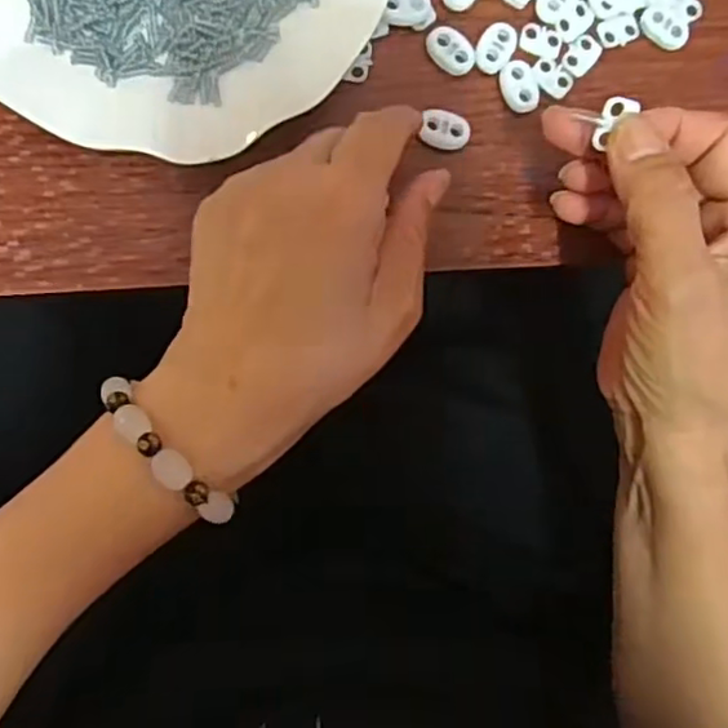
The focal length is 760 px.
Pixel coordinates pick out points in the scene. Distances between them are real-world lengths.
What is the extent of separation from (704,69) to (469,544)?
26.6 cm

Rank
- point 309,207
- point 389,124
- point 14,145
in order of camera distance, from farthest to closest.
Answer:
point 14,145
point 389,124
point 309,207

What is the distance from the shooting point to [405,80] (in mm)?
323

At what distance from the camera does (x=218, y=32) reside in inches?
11.95

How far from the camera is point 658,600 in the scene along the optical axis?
1.061 ft

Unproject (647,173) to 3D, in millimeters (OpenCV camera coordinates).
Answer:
(94, -63, 252)

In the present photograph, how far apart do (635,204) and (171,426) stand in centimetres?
17.0

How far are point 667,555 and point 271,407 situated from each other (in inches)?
6.87

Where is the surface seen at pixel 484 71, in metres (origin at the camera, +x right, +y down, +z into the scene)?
(0.052, -0.127, 0.325)

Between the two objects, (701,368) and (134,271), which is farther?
(134,271)

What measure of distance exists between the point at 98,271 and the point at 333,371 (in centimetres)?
12.1

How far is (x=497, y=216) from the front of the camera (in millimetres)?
333

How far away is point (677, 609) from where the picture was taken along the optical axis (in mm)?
319

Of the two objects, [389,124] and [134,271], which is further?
[134,271]

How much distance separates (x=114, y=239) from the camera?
31.0 cm

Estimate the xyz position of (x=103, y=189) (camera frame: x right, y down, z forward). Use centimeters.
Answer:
(-10.6, -7.2, 30.7)

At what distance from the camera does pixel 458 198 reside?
33.1 centimetres

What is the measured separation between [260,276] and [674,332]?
0.138m

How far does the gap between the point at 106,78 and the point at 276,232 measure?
117 millimetres

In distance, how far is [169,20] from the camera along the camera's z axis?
0.989 feet

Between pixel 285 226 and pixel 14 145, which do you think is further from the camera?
pixel 14 145

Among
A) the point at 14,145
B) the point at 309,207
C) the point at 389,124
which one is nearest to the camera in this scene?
the point at 309,207

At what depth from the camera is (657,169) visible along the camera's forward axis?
0.251m
